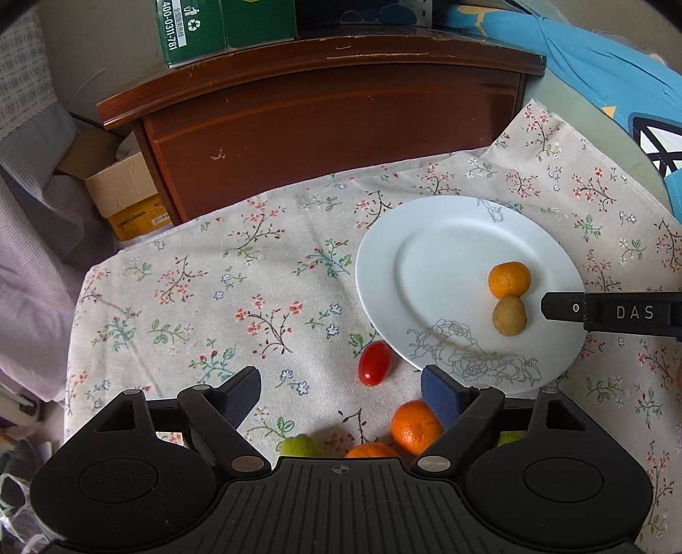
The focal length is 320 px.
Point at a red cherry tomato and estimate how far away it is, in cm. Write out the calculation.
Position in the image: (377, 356)
Opposite edges: (367, 385), (382, 341)
Span in pixels = √((382 - 367)² + (385 - 341)²) = 46 px
Real span ≈ 3.0 cm
Depth = focal length · real span / span in pixels = 320 · 3.0 / 46 = 20.9 cm
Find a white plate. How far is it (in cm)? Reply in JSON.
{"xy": [427, 258], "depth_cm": 26.5}
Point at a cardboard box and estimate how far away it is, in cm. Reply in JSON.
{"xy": [124, 193], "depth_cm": 36.2}
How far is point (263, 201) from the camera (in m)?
0.325
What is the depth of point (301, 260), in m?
0.275
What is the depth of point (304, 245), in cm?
28.7
